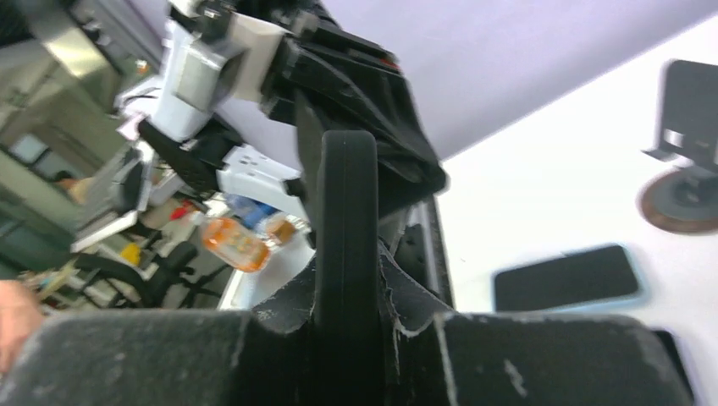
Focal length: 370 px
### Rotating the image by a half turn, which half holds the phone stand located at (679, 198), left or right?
left

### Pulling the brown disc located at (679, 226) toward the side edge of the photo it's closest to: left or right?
right

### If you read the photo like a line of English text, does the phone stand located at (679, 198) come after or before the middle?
after

